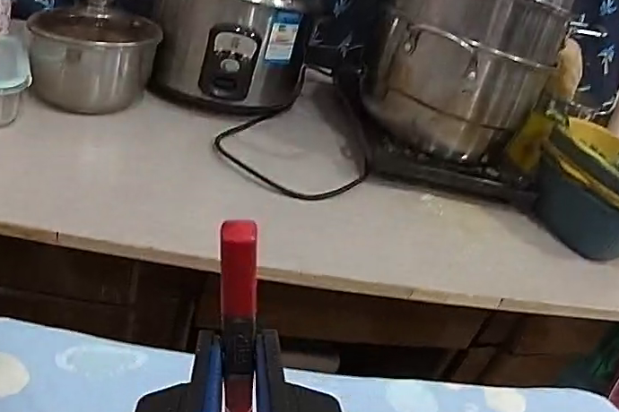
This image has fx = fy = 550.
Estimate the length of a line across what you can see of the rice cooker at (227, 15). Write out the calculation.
True size ≈ 22.8 cm
Endpoints: (156, 0), (311, 34)
Size in pixels = sqrt((311 - 156)^2 + (34 - 0)^2) = 159 px
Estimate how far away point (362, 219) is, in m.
0.64
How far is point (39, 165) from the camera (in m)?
0.59
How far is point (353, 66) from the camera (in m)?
1.06
